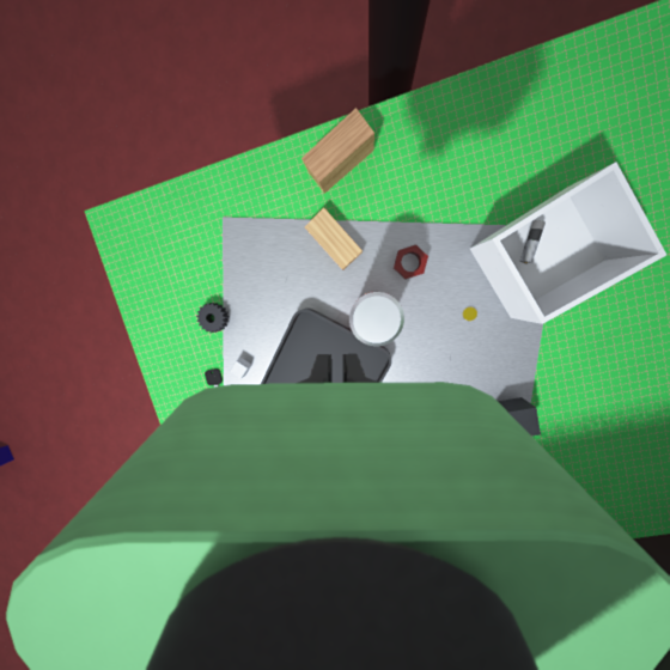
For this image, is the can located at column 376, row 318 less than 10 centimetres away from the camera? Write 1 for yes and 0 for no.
0
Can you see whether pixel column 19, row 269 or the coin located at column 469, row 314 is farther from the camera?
pixel column 19, row 269
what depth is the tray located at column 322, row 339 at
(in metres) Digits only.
0.429
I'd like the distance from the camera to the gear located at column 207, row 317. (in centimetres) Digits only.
43.6
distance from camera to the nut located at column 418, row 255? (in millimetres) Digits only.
387
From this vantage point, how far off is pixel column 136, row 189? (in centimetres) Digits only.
123.7
